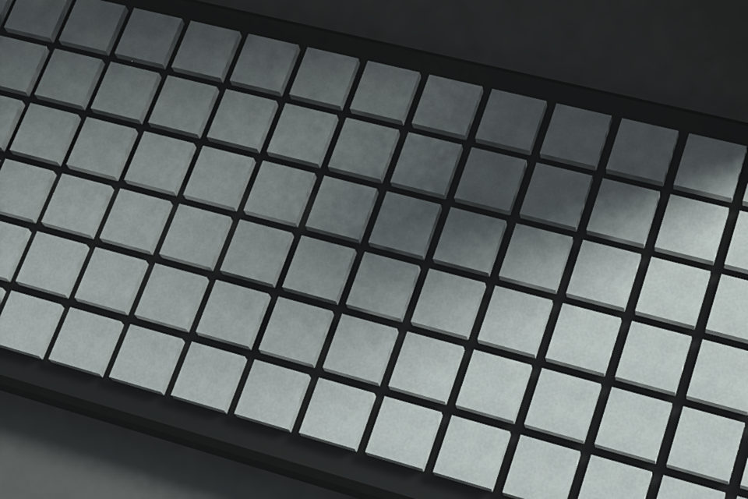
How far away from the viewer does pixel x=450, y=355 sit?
18.0 inches
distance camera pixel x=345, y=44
19.8 inches
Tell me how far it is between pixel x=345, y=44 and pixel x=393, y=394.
4.3 inches
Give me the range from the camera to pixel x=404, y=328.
18.3 inches
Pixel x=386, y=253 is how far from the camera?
18.7 inches
